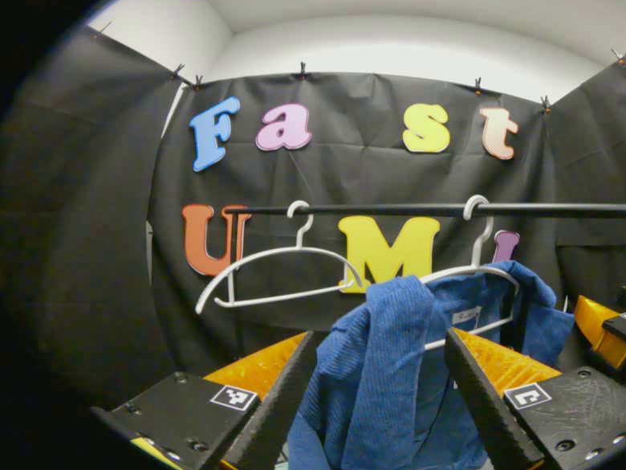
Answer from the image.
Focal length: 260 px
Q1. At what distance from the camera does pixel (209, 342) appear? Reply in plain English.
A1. Roughly 82.9 cm.

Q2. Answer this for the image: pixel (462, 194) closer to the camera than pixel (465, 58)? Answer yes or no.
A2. yes

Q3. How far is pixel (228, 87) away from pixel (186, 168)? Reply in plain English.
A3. ~37.6 cm

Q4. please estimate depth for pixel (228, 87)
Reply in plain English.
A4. About 79.7 cm from the camera.

